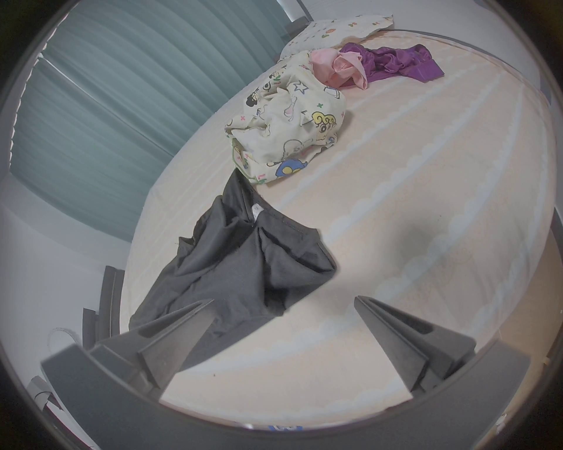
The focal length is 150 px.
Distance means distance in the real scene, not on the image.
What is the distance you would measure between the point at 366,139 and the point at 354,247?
15.1 centimetres

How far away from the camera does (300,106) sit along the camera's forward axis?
0.16 meters

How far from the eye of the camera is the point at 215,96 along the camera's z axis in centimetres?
104.1

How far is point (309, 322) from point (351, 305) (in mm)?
41

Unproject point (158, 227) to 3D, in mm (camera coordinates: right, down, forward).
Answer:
(-446, 8, 458)

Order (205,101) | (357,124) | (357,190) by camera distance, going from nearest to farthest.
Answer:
1. (357,190)
2. (357,124)
3. (205,101)

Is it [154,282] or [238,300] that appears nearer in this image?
[238,300]

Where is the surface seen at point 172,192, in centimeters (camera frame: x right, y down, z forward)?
(-43.5, -13.1, 51.9)

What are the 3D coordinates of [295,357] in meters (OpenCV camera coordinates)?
(0.013, 0.121, 0.112)

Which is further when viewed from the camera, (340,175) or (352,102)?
(352,102)

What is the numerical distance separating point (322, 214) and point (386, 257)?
8.0 centimetres

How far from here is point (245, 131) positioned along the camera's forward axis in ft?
0.70

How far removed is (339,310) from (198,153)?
2.264 feet

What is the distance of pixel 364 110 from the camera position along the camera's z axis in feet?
0.63

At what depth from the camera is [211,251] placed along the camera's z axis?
19.7cm

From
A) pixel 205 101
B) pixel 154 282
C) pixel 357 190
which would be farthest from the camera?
pixel 205 101

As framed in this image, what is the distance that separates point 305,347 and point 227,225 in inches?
6.36

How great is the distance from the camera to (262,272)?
0.483 feet

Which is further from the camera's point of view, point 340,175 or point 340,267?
point 340,175

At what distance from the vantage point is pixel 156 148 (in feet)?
3.75

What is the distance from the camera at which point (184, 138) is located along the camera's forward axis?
1204mm

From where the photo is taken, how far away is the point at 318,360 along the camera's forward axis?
0.10m

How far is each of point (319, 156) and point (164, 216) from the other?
0.55 metres
